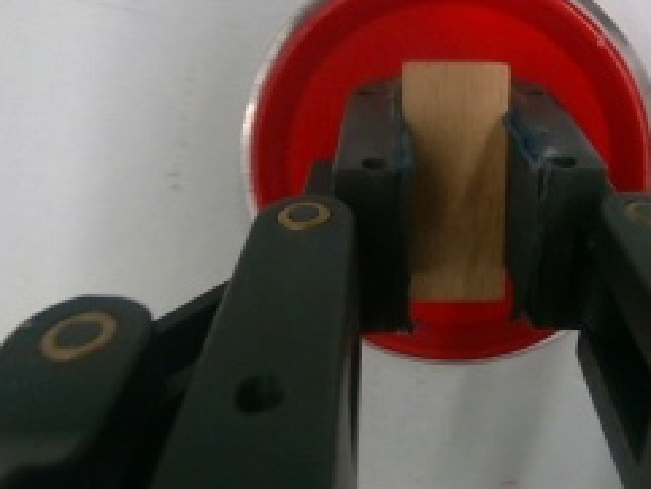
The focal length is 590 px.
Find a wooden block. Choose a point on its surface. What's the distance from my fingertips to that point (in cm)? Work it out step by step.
Where the fingertips would meet: pixel (442, 139), depth ≈ 10.8 cm
Wooden block: pixel (452, 90), depth ≈ 9.1 cm
Ahead = object depth - fingertip depth = 9.1 - 10.8 = -1.7 cm
Right of the fingertips ≈ 0.1 cm
Down from the fingertips ≈ -0.7 cm
Distance = sqrt(ahead^2 + right^2 + down^2) = sqrt((-1.7)^2 + 0.1^2 + (-0.7)^2) = 1.8 cm
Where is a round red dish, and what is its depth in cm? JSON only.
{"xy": [447, 4], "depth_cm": 10.6}
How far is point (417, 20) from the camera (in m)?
0.108
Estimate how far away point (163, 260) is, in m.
0.139
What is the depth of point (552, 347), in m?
0.130
